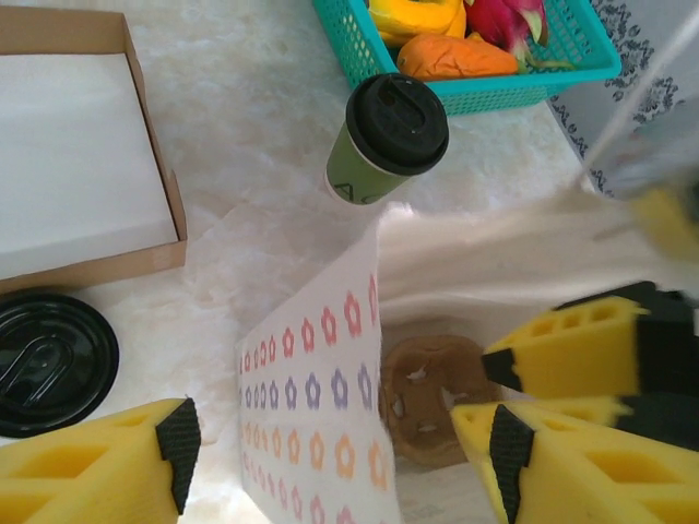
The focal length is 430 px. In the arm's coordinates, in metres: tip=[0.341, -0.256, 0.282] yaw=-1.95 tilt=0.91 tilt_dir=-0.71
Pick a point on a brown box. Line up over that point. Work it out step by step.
Brown box: at (30, 30)
Where the gripper would land: (206, 433)
Error right in the image ≈ -0.177 m
Error up in the image ≈ 0.296 m
Image right, in the arm's axes = (cos(yaw), sin(yaw)) = (cos(-1.95), sin(-1.95)) = (-0.370, -0.929)
Image up, in the arm's axes = (-sin(yaw), cos(yaw)) = (0.929, -0.370)
Move = error right · image right + error up · image up = -0.177 · (-0.370, -0.929) + 0.296 · (0.929, -0.370) = (0.340, 0.055) m
Goal = tip + move = (0.341, -0.256) + (0.340, 0.055) = (0.681, -0.201) m
Length of the move = √(0.340² + 0.055²) = 0.344 m
Lined up already (within 0.02 m)? 0.344 ≥ 0.02, so no
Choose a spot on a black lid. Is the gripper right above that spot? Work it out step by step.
Black lid: at (397, 117)
Where the gripper would land: (206, 433)
Error right in the image ≈ 0.099 m
Error up in the image ≈ 0.227 m
Image right, in the arm's axes = (cos(yaw), sin(yaw)) = (cos(-1.95), sin(-1.95)) = (-0.370, -0.929)
Image up, in the arm's axes = (-sin(yaw), cos(yaw)) = (0.929, -0.370)
Move = error right · image right + error up · image up = 0.099 · (-0.370, -0.929) + 0.227 · (0.929, -0.370) = (0.174, -0.176) m
Goal = tip + move = (0.341, -0.256) + (0.174, -0.176) = (0.515, -0.432) m
Length of the move = √(0.174² + (-0.176)²) = 0.247 m
Lined up (within 0.02 m)? 0.247 ≥ 0.02, so no
